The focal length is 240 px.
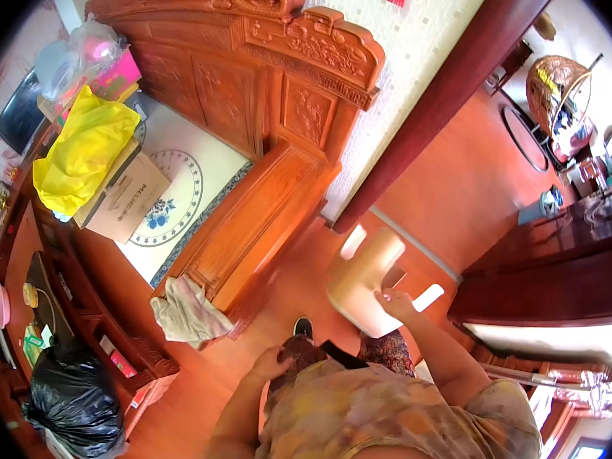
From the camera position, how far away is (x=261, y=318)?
3.857ft

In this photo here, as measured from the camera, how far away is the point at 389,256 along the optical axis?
517 mm

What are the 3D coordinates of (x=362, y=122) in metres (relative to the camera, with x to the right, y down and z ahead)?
(0.140, -0.269, 0.537)

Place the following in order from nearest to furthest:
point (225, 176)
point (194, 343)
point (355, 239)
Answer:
1. point (194, 343)
2. point (355, 239)
3. point (225, 176)

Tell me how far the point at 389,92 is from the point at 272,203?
388 millimetres

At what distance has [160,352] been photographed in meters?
0.979

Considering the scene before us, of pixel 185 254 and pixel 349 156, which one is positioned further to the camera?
pixel 349 156

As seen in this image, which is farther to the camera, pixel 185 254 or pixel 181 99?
pixel 181 99

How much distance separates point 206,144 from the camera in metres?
1.066

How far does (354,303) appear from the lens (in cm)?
55.0

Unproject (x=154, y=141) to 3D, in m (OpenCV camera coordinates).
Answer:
(-0.919, -0.542, 1.139)

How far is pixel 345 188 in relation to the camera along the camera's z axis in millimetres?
861

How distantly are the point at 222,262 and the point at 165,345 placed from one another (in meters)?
0.906

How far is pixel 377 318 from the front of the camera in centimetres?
55.3

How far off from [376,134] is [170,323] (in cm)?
68.4

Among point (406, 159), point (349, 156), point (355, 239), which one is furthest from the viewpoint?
point (355, 239)

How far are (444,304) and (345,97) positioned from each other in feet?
4.499

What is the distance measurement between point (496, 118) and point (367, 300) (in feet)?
9.185

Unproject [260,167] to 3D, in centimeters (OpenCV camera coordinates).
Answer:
(-12.3, -16.9, 61.3)

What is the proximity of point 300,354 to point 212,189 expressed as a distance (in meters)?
1.021

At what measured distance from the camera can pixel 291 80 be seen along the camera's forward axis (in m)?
0.436

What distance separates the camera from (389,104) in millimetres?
440

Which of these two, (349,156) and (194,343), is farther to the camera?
(349,156)
